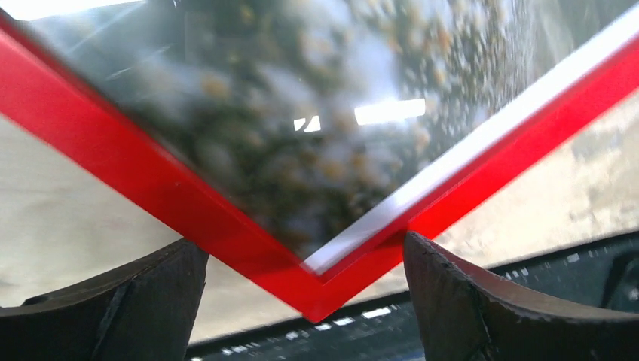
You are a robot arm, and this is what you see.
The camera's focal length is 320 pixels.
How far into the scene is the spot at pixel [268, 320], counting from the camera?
Close to 18.2cm.
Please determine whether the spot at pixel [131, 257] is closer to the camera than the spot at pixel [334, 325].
yes
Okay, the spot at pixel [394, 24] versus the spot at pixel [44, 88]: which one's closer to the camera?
The nearer one is the spot at pixel [44, 88].
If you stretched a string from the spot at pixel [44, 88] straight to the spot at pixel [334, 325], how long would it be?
~18.3cm
